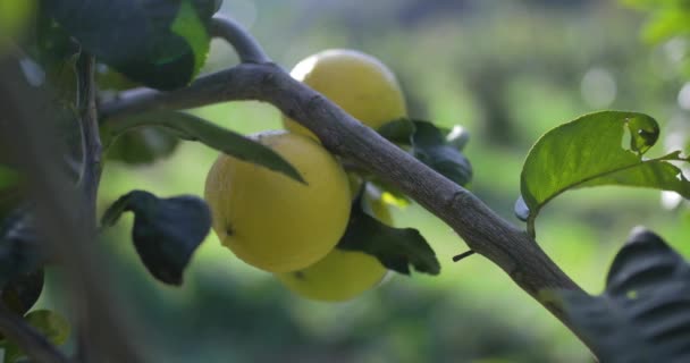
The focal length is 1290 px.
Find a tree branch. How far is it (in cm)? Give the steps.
Position in the image: (370, 159)
Edges: (128, 91), (578, 288)
Span in pixels = √((578 - 128)² + (288 - 91)²) = 491 px
Real span ≈ 22.3 cm
Depth = focal length · real span / span in pixels = 1290 · 22.3 / 491 = 58.6 cm
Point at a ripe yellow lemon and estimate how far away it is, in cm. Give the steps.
Position in the image: (279, 204)
Edges: (212, 213), (348, 196)
Span in pixels = √((348 - 212)² + (213 - 196)²) = 137 px
Real span ≈ 6.4 cm
Depth = focal length · real span / span in pixels = 1290 · 6.4 / 137 = 60.3 cm
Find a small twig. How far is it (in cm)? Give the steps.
Position in the image: (90, 134)
Edges: (83, 52), (94, 227)
Span in pixels = √((94 - 83)² + (227 - 52)²) = 175 px
Real span ≈ 7.8 cm
Depth = focal length · real span / span in pixels = 1290 · 7.8 / 175 = 57.5 cm
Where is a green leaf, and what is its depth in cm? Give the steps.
Position in the image: (203, 136)
Edges: (103, 123), (303, 179)
Span in pixels = √((303 - 103)² + (179 - 123)²) = 208 px
Real span ≈ 9.0 cm
Depth = focal length · real span / span in pixels = 1290 · 9.0 / 208 = 55.8 cm
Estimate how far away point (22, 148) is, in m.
0.38
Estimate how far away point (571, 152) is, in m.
0.61
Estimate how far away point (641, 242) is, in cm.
56.6
